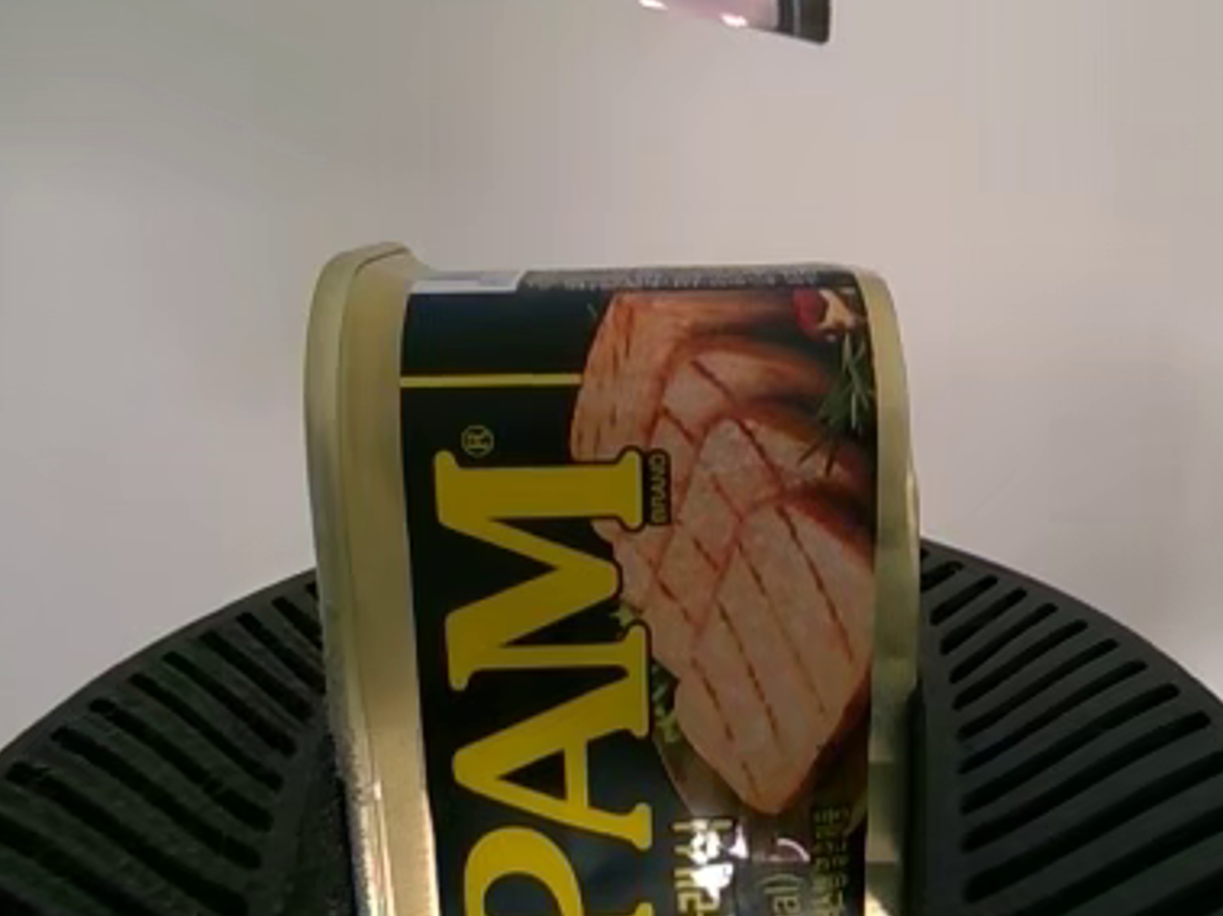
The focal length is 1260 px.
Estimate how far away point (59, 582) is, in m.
0.217
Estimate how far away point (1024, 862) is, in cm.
8.9
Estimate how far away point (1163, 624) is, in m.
0.475
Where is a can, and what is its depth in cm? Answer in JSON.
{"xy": [614, 495], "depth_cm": 10.1}
